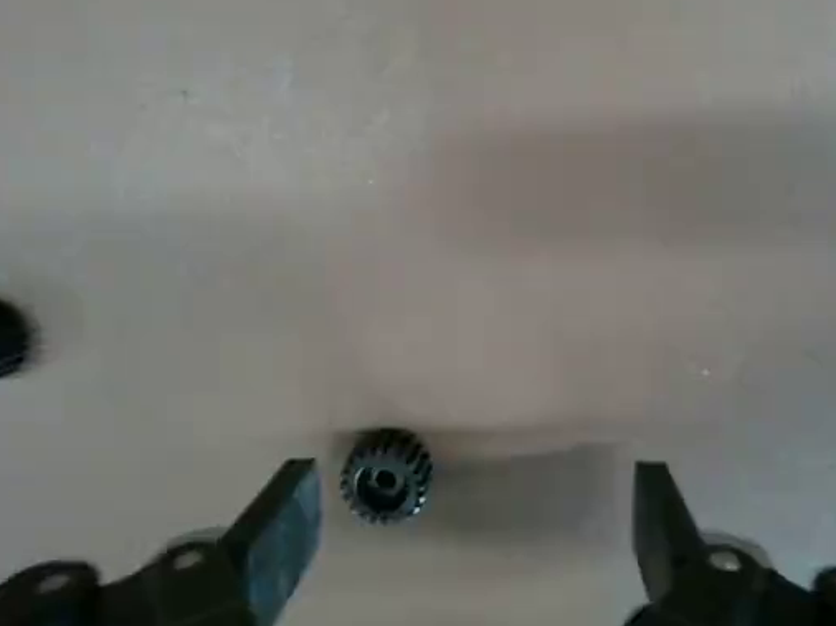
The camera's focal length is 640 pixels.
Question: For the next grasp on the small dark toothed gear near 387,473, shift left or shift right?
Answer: left

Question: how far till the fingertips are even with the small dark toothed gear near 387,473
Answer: The small dark toothed gear near 387,473: 6 mm.

